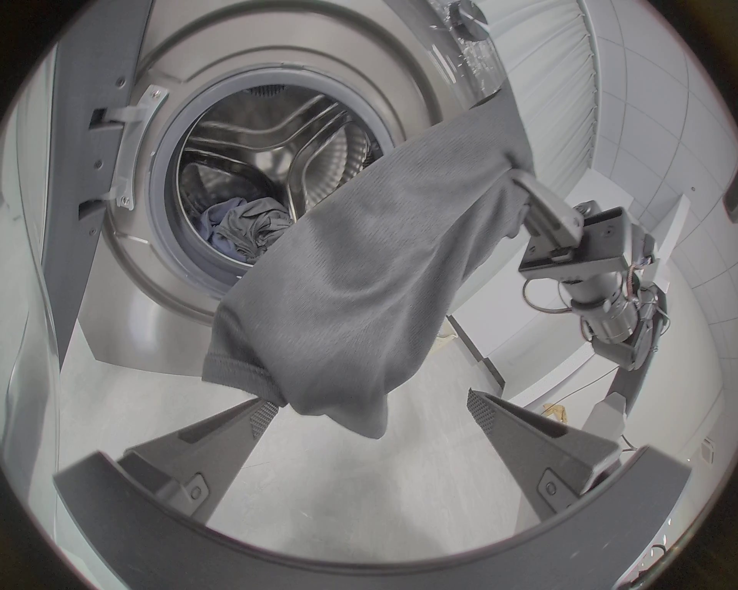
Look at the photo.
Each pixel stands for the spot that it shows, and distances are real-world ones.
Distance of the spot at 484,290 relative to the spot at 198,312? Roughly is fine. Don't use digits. two thousand four hundred ninety-eight millimetres
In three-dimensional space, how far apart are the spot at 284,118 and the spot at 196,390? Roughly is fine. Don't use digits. six hundred fifty-one millimetres
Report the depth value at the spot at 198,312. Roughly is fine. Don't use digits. two hundred fifty-nine millimetres
